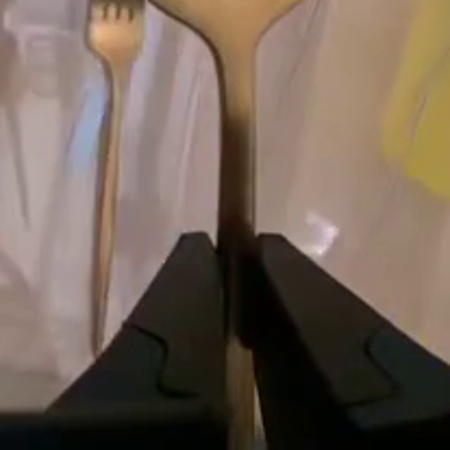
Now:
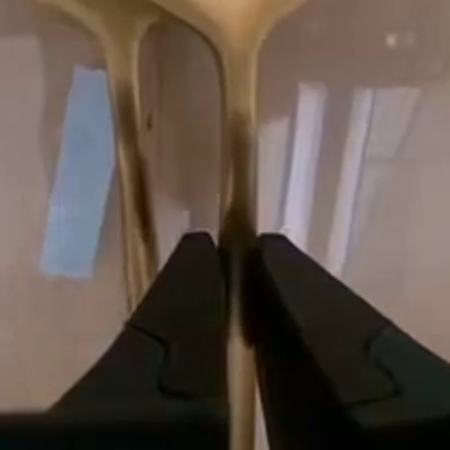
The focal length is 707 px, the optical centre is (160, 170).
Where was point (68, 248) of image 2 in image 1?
[78, 161]
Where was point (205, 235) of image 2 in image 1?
on the gripper
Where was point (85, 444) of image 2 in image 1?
on the gripper
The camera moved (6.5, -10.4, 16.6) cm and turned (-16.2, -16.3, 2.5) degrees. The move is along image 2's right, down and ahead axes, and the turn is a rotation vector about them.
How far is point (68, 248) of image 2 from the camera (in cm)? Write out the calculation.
In image 1: (78, 161)
Lens distortion: small
Corrected for the turn = (78, 161) rotated by (16.2, 16.3, -2.5) degrees = (278, -48)
Shift in y = -48 − 248 = -296 px
Pixels from centre = -48 − 170 = -218 px
Depth = (focal length × move down − pixels from centre × move ahead) / shift = (707 × (-10.4) − (-218) × 16.6) / (-296) = (-7352.8 − (-3618.8)) / (-296) = -3734 / (-296) = 12.6 cm
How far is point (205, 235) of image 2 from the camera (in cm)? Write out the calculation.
In image 1: it moves with the camera, so can't triangulate
Estimated depth ≈ 10.6 cm
